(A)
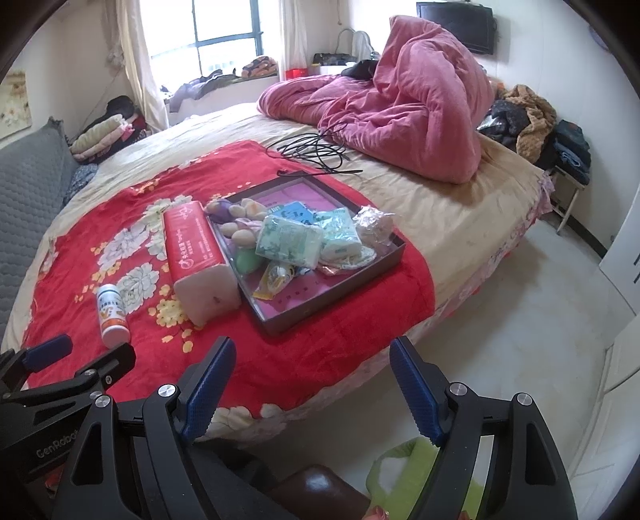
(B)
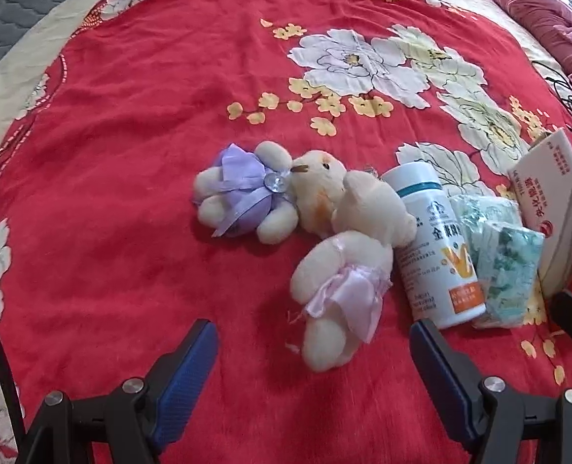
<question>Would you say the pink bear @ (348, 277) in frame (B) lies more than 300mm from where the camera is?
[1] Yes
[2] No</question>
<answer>2</answer>
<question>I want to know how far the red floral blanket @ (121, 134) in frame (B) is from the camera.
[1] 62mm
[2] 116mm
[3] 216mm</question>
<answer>3</answer>
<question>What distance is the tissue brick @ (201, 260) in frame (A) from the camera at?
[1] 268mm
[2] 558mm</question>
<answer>1</answer>
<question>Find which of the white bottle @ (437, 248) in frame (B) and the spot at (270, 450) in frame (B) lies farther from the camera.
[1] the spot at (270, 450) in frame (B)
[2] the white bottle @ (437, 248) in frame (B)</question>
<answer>2</answer>
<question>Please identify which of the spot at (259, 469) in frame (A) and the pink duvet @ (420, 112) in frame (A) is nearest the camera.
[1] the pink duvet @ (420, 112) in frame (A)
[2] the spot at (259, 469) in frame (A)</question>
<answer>2</answer>
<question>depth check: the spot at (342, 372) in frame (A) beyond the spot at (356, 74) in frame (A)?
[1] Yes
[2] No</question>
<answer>2</answer>
